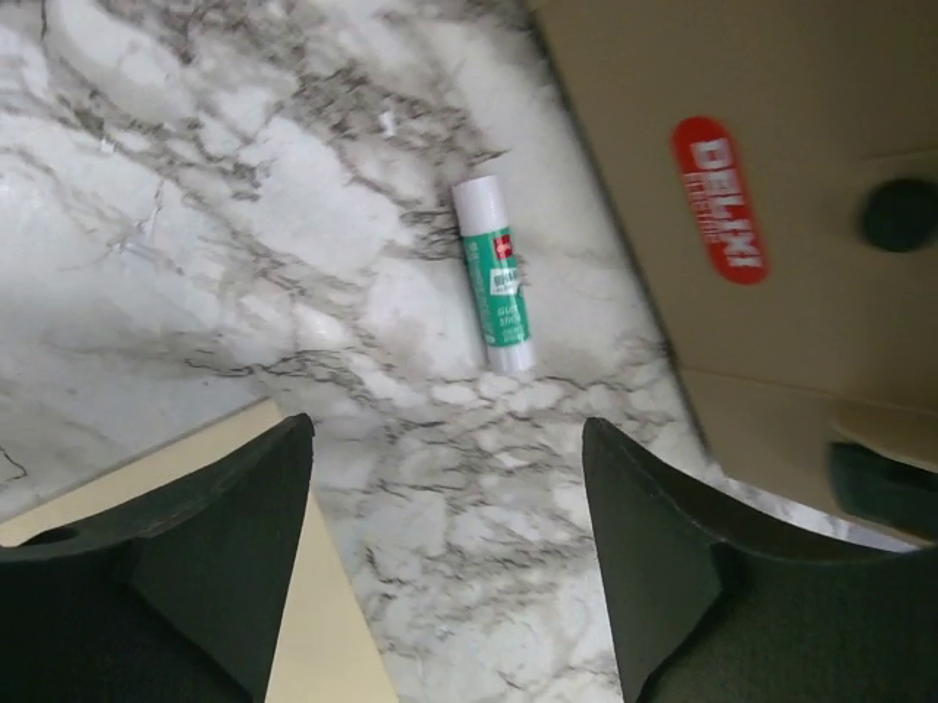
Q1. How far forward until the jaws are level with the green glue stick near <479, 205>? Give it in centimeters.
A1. 11.1 cm

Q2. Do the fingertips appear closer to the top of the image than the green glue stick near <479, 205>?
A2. no

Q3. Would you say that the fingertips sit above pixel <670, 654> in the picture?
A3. yes

